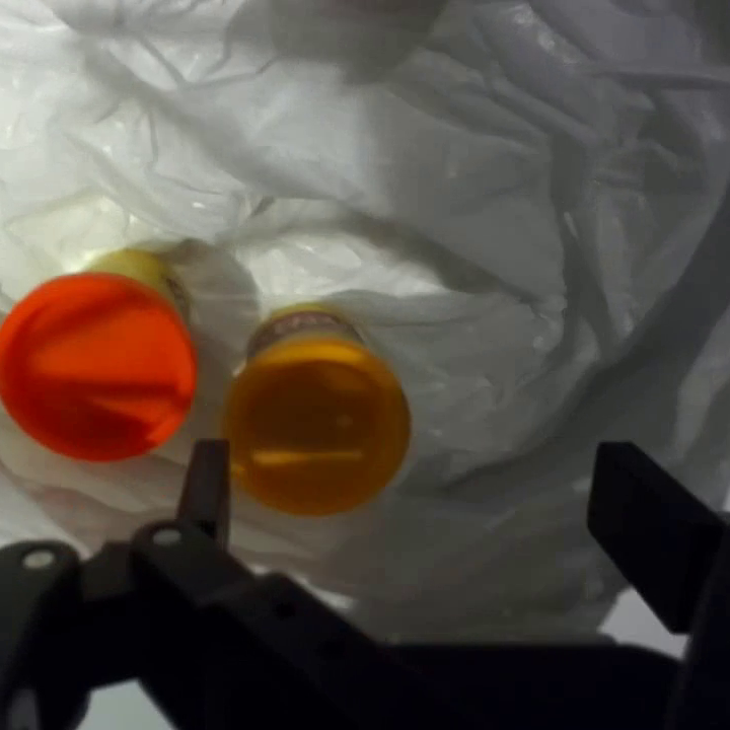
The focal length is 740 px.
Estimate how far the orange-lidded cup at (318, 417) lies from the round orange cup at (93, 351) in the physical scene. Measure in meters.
Approximately 0.058 meters
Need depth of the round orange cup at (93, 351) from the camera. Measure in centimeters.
Approximately 18.2 centimeters
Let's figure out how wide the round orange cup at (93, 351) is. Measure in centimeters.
Approximately 5.0 centimeters
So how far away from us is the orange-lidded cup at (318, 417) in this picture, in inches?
Approximately 7.4 inches
